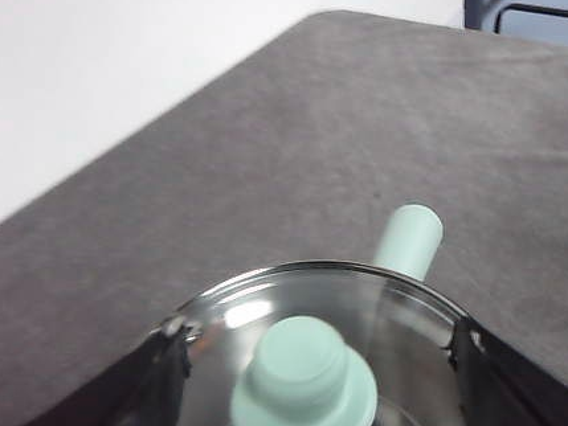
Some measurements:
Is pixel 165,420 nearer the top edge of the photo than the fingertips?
No.
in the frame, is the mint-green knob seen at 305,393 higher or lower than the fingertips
Lower.
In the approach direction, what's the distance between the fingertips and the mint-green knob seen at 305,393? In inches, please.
1.9 inches.
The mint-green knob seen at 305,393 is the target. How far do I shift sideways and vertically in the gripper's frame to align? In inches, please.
0.2 inches left, 2.1 inches down.
